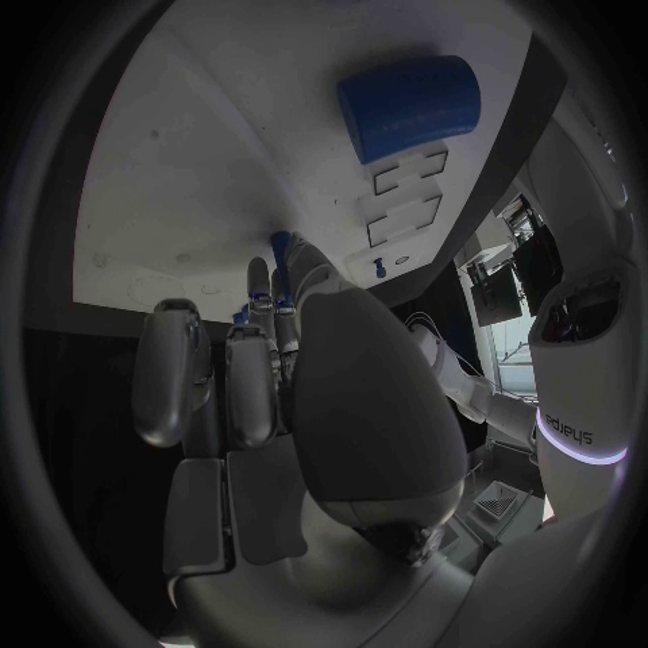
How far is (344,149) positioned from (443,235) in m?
0.223

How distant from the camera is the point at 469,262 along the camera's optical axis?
133.0cm

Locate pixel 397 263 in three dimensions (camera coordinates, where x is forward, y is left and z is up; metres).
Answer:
(0.266, -0.123, 0.075)

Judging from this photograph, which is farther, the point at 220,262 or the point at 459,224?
the point at 459,224

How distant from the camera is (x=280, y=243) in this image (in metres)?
0.122

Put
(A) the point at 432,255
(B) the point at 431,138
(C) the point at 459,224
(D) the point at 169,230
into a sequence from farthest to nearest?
(A) the point at 432,255 > (C) the point at 459,224 > (D) the point at 169,230 > (B) the point at 431,138

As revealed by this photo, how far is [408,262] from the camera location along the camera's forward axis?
0.910ft

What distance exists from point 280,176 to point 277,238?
40 mm

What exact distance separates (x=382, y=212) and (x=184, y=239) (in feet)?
0.464

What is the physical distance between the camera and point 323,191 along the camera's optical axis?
11.4 centimetres

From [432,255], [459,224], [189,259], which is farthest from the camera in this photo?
[432,255]

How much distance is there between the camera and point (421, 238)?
21.2 centimetres

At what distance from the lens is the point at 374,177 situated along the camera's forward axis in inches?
3.89

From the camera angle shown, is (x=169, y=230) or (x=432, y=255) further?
(x=432, y=255)

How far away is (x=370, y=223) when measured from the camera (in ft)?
0.431

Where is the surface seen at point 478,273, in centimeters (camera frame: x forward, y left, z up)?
(138.7, -160.1, 40.4)

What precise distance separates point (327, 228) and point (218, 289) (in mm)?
134

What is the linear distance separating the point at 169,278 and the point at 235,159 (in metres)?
0.128

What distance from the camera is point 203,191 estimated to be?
0.231 feet

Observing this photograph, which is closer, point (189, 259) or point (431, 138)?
point (431, 138)

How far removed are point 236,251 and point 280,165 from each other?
0.207ft

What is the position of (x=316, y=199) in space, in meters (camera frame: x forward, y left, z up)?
(0.119, 0.002, 0.072)

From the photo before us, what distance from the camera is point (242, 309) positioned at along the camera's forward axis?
0.843 feet
